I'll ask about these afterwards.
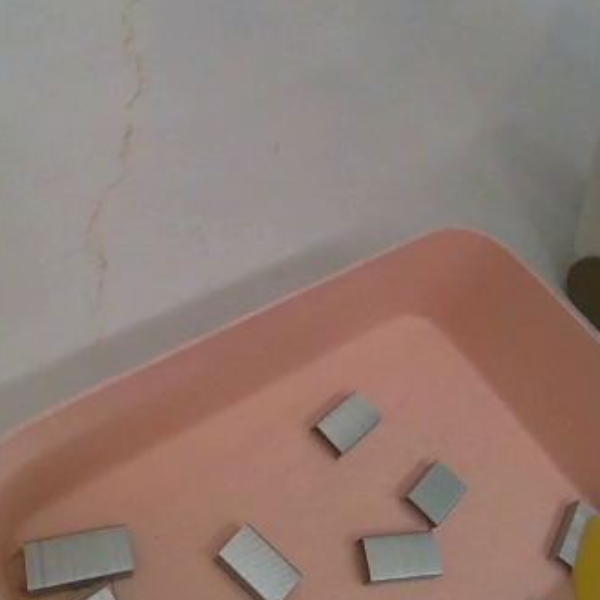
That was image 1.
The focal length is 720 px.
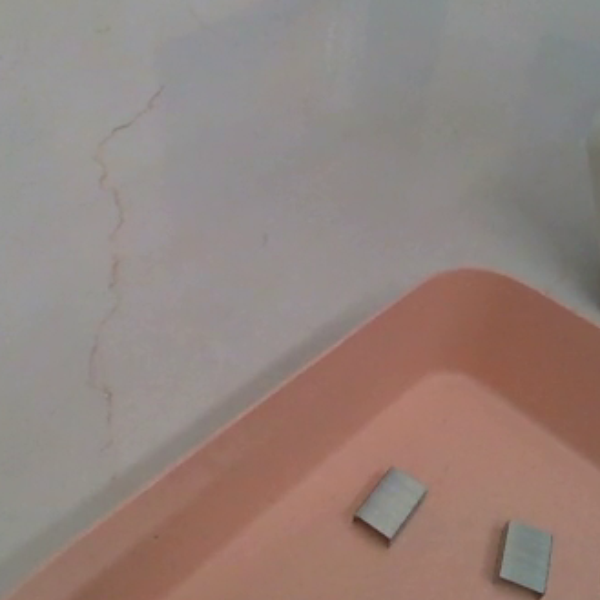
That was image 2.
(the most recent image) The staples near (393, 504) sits eight inches from the camera.
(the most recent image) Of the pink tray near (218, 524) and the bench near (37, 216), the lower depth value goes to the pink tray.
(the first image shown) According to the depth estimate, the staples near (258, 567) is eight inches from the camera.
